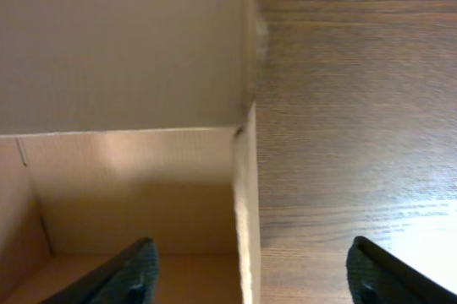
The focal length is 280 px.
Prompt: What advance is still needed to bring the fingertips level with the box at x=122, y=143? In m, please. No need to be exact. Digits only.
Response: 0.13

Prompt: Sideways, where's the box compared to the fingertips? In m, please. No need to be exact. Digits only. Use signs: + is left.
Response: +0.11

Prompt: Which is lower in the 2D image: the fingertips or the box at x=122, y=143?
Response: the fingertips

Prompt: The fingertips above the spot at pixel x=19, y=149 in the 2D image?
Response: no

